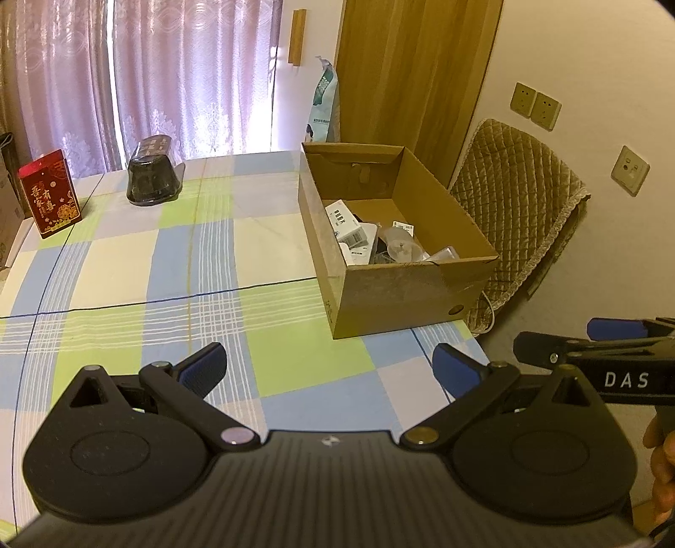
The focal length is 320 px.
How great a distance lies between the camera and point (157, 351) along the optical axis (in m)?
0.352

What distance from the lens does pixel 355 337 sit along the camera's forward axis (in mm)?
409

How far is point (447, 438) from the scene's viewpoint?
58 millimetres

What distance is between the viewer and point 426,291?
0.371 metres

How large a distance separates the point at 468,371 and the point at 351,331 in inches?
11.86

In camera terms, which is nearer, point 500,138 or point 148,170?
point 148,170

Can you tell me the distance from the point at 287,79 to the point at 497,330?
1245 mm

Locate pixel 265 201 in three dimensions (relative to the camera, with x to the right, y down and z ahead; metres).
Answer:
(-0.129, -0.134, 0.612)

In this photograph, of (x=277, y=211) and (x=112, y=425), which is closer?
(x=112, y=425)

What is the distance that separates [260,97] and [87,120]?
913 millimetres

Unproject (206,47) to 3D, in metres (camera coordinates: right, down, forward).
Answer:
(-0.575, -1.025, 1.102)

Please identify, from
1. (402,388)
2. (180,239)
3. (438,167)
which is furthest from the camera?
(438,167)

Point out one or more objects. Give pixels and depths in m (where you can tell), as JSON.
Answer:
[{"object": "checked tablecloth", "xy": [139, 261], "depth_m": 0.454}, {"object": "red printed carton", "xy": [49, 194]}, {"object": "quilted chair cover", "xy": [519, 210], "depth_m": 0.720}, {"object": "cardboard box", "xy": [396, 252], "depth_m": 0.447}, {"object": "clear lid", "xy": [152, 177]}]

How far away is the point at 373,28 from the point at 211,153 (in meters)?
1.159

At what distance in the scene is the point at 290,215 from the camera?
23.17 inches

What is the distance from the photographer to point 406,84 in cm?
74.8

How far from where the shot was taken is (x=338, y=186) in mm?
616

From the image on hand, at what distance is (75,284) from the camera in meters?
0.395
